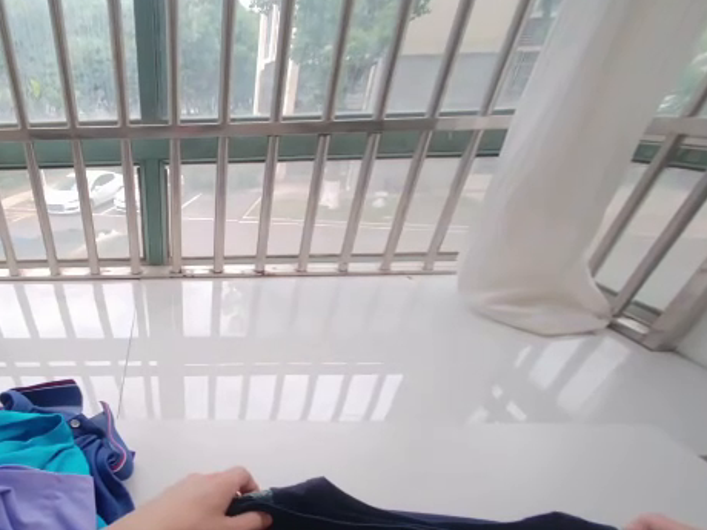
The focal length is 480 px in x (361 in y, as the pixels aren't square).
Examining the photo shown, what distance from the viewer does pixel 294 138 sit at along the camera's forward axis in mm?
1048

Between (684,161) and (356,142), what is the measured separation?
1.661ft

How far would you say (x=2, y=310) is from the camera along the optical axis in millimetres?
1040

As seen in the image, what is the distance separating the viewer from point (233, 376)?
1.379m

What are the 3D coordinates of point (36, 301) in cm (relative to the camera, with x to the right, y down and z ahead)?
(-78.8, 10.3, 105.1)

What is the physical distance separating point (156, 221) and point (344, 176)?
426 millimetres

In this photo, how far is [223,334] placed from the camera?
126.2 cm

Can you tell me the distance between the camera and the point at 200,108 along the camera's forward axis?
99.7 centimetres

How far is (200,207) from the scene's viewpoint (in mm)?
1077

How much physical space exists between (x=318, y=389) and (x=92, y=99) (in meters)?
1.183

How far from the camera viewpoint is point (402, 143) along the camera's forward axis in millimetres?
1124

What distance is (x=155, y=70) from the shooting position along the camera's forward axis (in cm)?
91.7

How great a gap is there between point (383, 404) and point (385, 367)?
7.64 inches

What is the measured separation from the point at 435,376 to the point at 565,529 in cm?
98.8

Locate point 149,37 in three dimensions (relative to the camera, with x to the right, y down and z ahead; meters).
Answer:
(-0.367, -0.554, 0.896)

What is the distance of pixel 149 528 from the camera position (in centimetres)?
27.1

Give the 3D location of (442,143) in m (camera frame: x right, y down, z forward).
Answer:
(0.157, -0.319, 1.188)

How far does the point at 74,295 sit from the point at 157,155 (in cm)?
49.5
